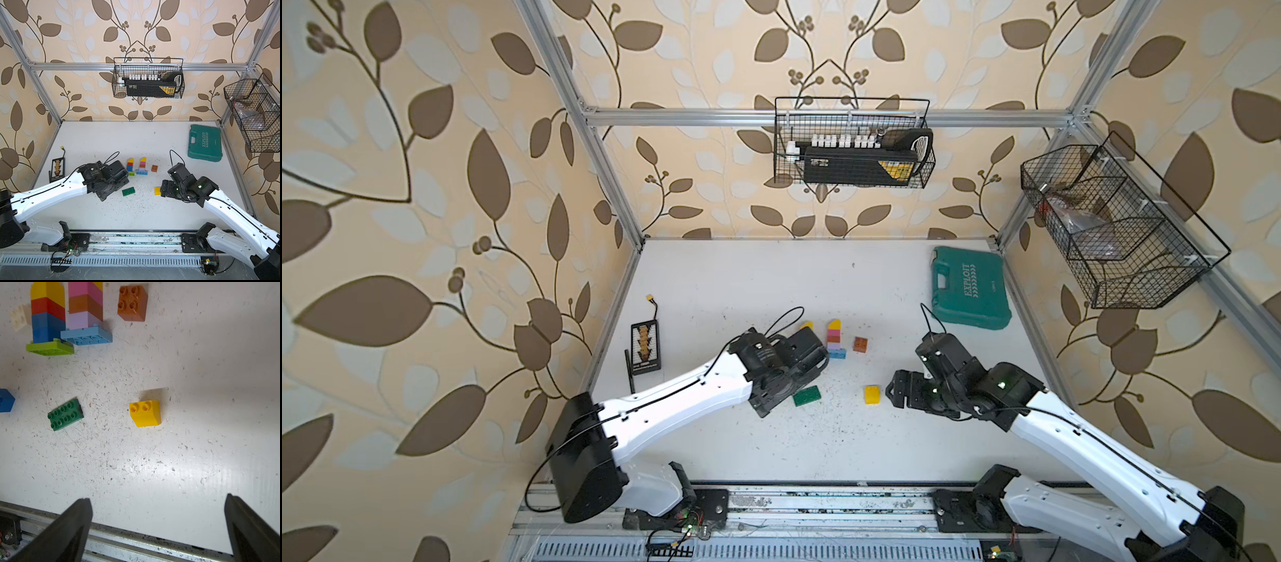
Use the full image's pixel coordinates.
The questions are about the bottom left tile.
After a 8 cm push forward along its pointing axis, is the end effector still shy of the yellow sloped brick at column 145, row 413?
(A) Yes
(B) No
A

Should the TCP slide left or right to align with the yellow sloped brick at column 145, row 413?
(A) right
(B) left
B

